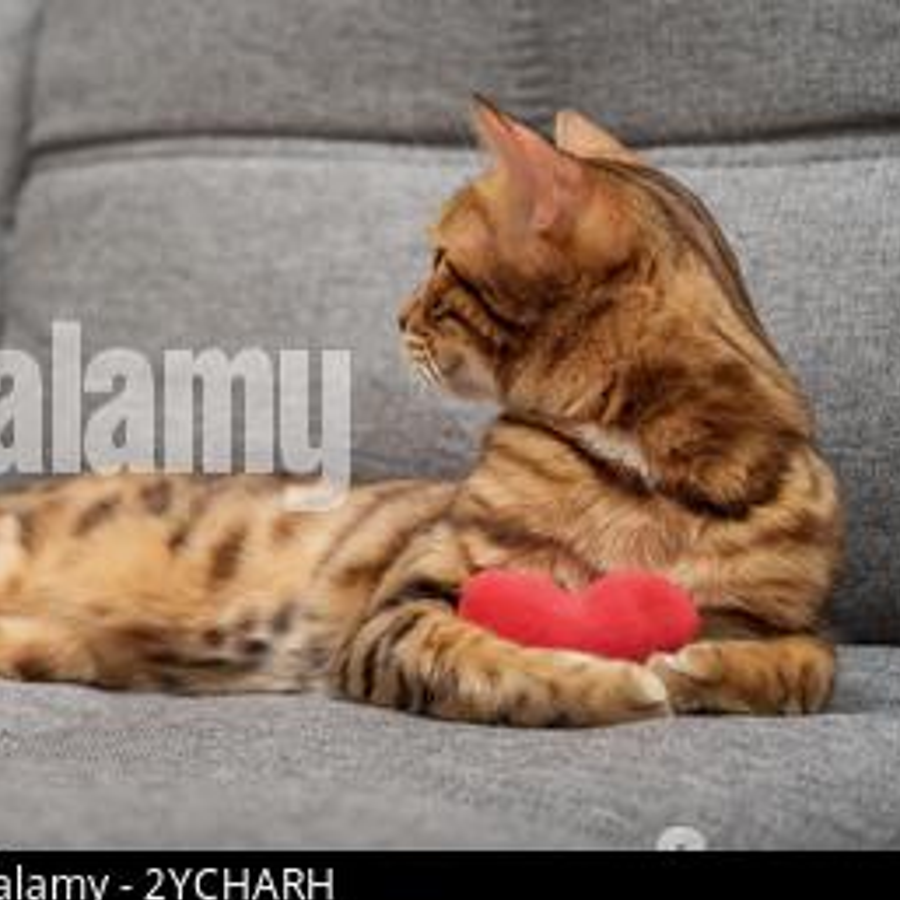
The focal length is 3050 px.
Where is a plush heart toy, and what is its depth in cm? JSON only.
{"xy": [583, 614], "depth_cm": 128.1}
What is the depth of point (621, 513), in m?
1.33
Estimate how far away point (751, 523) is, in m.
1.31
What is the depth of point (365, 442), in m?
1.60
